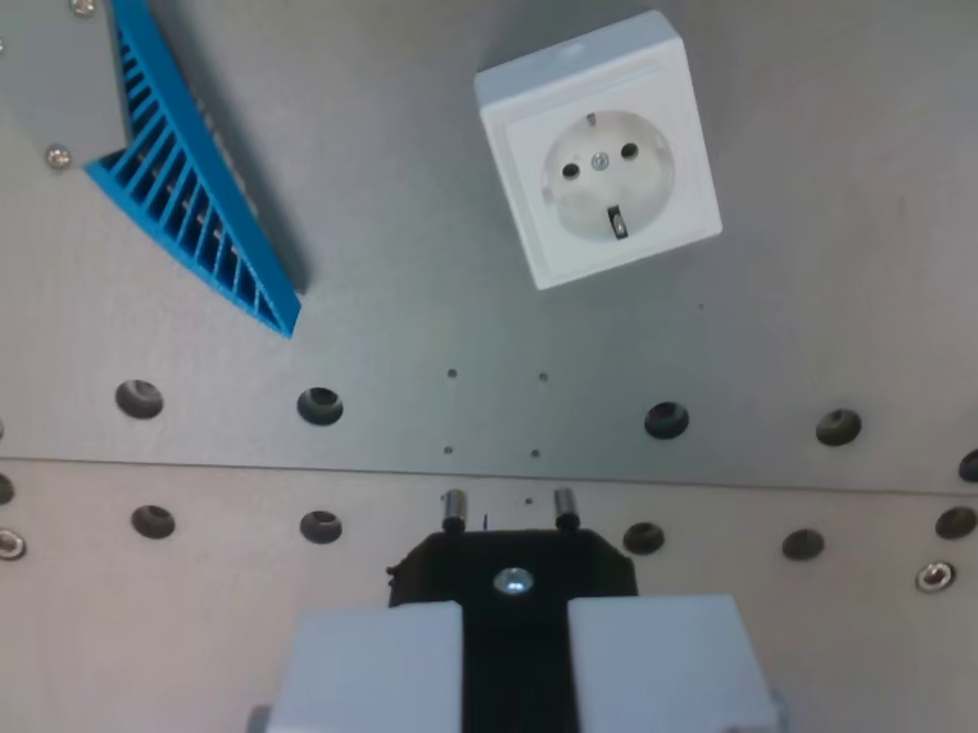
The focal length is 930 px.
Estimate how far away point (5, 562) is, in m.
0.404
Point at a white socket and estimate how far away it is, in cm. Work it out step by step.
Pixel: (589, 118)
Edges: (569, 42), (638, 259)
Apparent size = √((638 - 569)² + (259 - 42)²) = 228 px
Real size ≈ 7.1 cm
Distance = focal length · real size / apparent size = 930 · 7.1 / 228 = 29.0 cm
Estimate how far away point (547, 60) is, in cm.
29.2
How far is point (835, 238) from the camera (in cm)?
34.2
